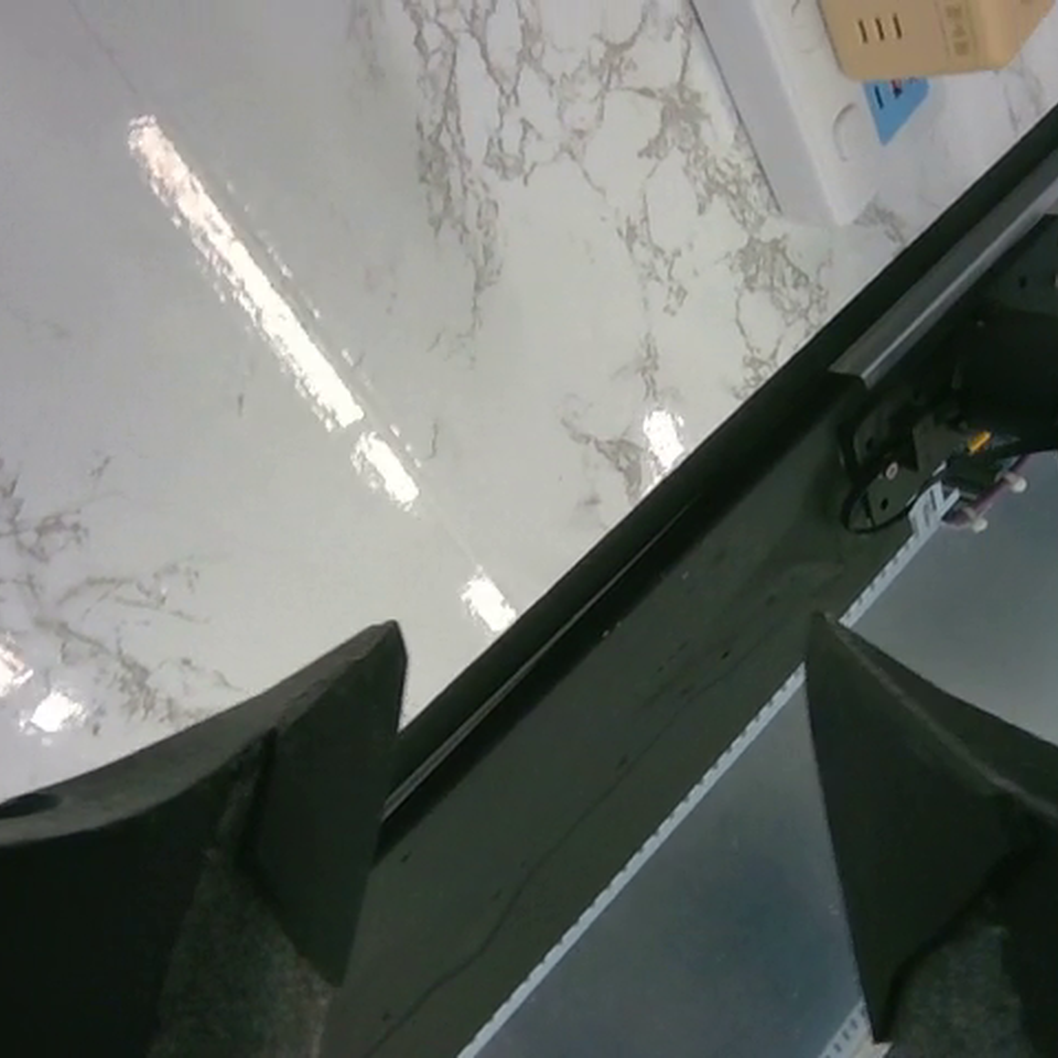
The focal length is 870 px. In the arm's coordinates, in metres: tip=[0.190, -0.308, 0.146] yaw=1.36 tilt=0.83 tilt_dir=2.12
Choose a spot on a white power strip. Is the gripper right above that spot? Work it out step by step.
White power strip: pixel (805, 111)
Going straight down, the gripper lands at: (309, 471)
Offset right in the picture ≈ 0.171 m
Offset up in the picture ≈ 0.104 m
Picture right, in the arm's axes = (cos(yaw), sin(yaw)) = (cos(1.36), sin(1.36)) = (0.209, 0.978)
Picture up, in the arm's axes = (-sin(yaw), cos(yaw)) = (-0.978, 0.209)
Move = offset right × picture right + offset up × picture up = 0.171 × (0.209, 0.978) + 0.104 × (-0.978, 0.209) = (-0.066, 0.189) m
Target = tip + move = (0.190, -0.308) + (-0.066, 0.189) = (0.124, -0.119) m
Length of the move = √((-0.066)² + 0.189²) = 0.200 m
Lined up (within 0.02 m)? 0.200 ≥ 0.02, so no
